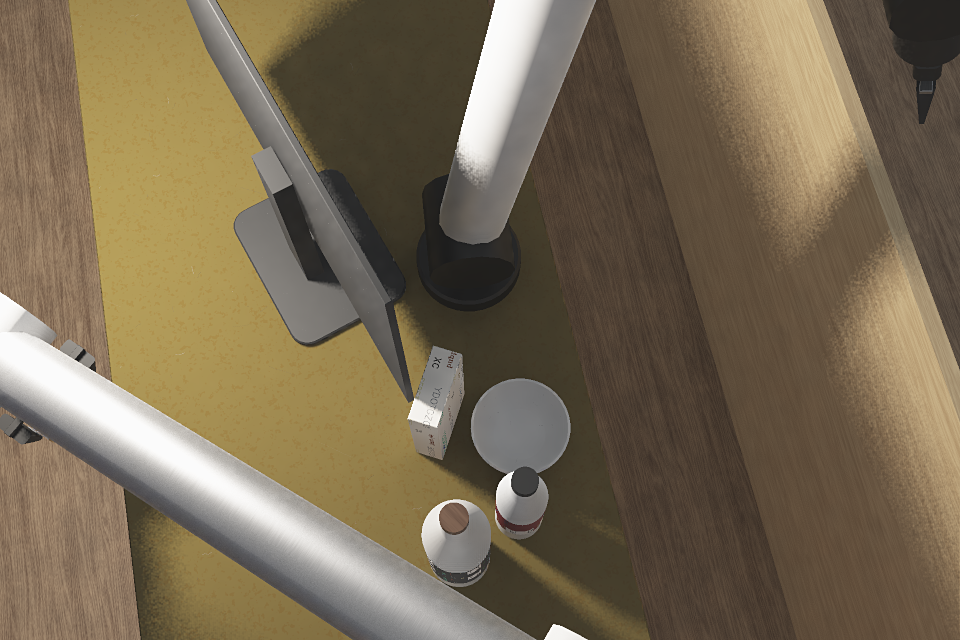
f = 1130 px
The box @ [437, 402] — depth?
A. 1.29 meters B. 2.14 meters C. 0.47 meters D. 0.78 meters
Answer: A
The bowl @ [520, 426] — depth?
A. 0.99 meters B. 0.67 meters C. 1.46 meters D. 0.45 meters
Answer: C
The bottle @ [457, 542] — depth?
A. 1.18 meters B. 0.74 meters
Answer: A
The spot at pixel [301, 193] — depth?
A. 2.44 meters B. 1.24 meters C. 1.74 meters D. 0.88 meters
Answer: B
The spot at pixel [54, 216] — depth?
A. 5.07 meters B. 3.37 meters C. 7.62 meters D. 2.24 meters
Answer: D
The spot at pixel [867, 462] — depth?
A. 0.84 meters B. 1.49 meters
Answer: B
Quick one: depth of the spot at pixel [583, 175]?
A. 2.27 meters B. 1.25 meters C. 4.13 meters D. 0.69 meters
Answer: A
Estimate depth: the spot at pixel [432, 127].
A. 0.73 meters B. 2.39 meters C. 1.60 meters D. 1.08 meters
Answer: C
